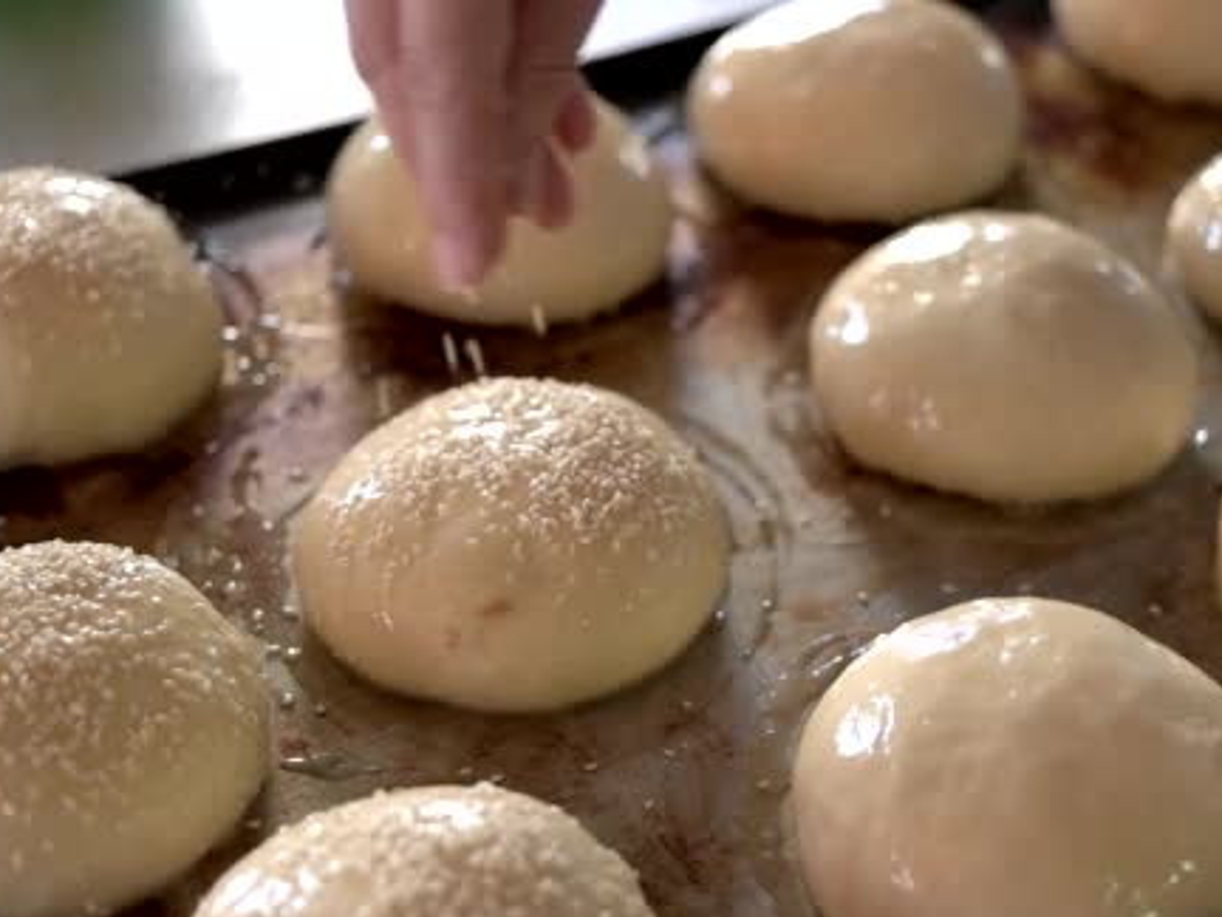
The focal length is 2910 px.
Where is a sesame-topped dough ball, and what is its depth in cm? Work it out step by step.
Position in the image: (513, 544)
Opposite edges: (292, 567), (722, 527)
Span in pixels = sqrt((722 - 292)^2 + (567 - 527)^2) = 432 px
True span: about 8.8 cm
Depth = focal length * true span / span in pixels = 2910 * 8.8 / 432 = 59.3 cm
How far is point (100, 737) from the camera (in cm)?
54.7
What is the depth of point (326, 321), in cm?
68.6
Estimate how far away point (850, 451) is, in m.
0.656
